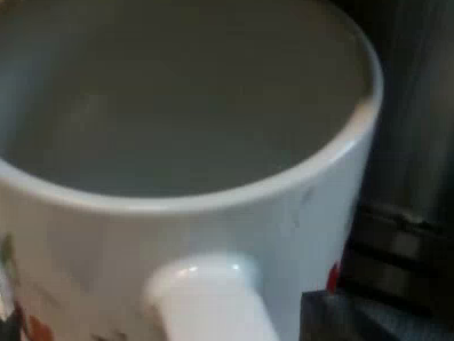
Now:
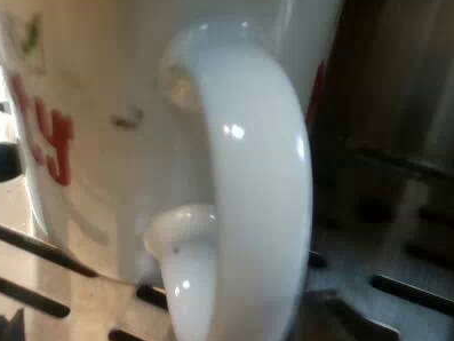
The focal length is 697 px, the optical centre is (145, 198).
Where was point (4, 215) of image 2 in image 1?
out of view
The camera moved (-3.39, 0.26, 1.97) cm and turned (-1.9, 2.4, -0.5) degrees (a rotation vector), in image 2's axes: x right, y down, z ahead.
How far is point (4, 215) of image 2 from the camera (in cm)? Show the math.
Same point in image 1: out of view, so can't triangulate
Estimated depth ≈ 21.2 cm
